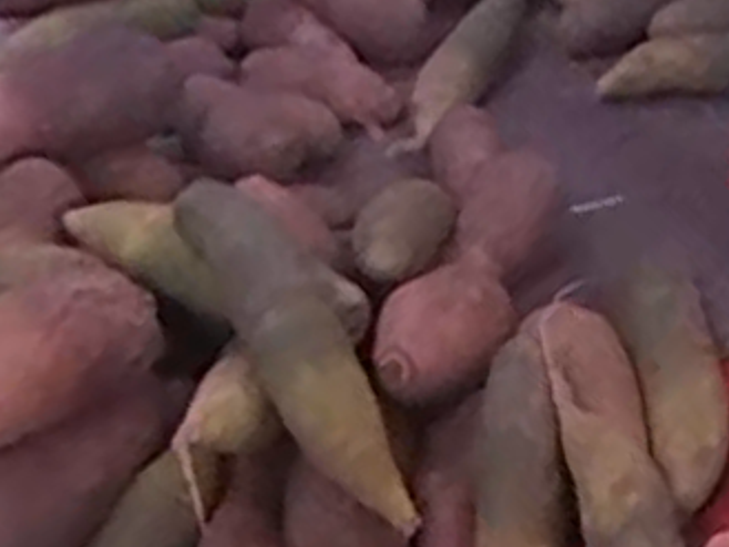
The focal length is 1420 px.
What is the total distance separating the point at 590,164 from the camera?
1.10 metres

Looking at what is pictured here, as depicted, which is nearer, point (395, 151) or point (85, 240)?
point (85, 240)

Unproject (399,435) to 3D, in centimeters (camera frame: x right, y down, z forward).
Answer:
(2.1, 9.7, 85.0)

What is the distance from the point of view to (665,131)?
113.2 centimetres

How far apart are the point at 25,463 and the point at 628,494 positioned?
32.9 centimetres

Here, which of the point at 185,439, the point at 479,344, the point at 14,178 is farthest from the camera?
the point at 14,178

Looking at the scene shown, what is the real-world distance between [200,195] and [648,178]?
0.41 m

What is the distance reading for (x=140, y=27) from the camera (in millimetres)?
1237

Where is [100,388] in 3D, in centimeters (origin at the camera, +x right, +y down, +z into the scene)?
(-14.6, 6.5, 80.2)

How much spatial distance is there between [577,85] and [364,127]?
0.20 meters

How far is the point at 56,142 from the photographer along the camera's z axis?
3.385 ft

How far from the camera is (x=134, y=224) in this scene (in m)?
0.93

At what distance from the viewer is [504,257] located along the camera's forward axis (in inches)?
39.58

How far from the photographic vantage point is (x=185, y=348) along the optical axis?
2.841 feet

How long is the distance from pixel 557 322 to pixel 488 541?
0.16 m

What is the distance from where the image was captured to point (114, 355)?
0.80m

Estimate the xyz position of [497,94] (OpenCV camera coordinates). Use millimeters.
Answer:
(114, -152, 1219)

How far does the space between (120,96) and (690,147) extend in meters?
0.44

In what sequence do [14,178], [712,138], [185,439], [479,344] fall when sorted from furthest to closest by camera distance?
1. [712,138]
2. [14,178]
3. [479,344]
4. [185,439]

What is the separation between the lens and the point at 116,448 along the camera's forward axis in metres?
0.83

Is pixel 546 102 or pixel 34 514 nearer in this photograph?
pixel 34 514

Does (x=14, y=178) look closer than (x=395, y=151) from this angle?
Yes

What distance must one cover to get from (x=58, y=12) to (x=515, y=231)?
450mm
